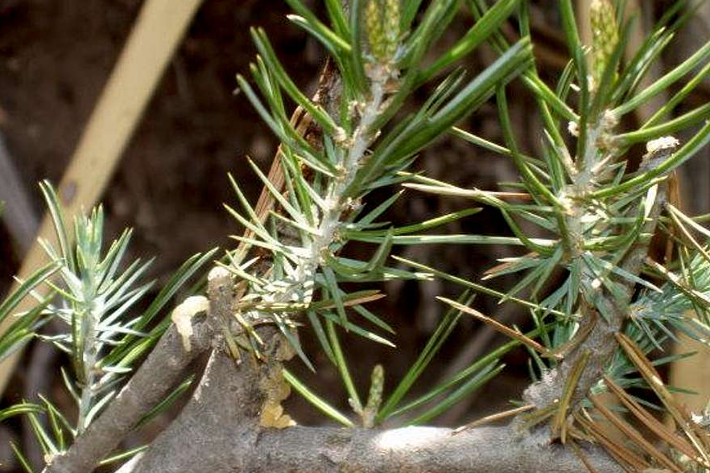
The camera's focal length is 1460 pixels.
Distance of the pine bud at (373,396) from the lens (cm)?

It's roughly 29.1 centimeters from the lens.

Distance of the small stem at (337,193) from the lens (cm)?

It's roughly 26.0 centimeters from the lens.

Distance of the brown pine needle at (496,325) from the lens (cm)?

It's roughly 28.0 centimeters from the lens.

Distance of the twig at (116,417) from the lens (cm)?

It's roughly 29.5 centimeters from the lens.

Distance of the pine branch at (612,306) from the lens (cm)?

It's roughly 26.6 centimeters from the lens.

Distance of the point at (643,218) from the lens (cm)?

It's roughly 25.2 centimeters from the lens.

